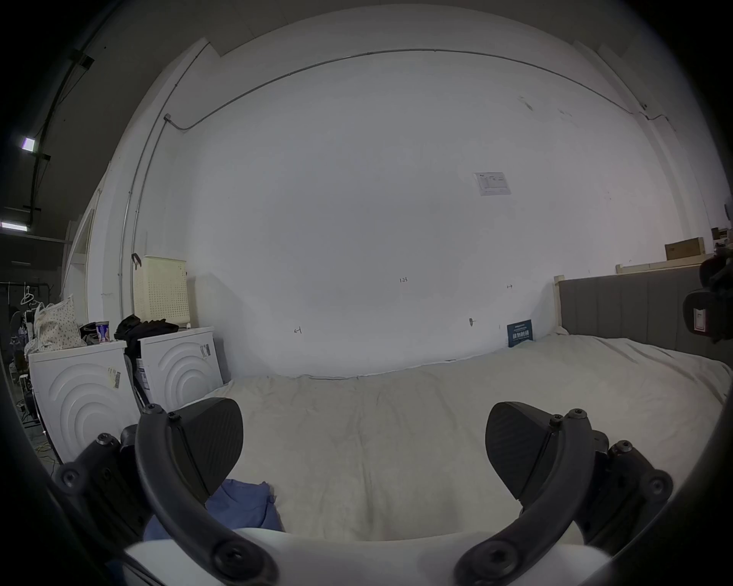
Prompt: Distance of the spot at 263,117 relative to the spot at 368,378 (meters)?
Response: 2.135 m.

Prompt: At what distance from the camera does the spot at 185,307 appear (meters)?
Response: 1.194 m.

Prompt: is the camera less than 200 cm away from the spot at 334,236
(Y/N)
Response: Y.

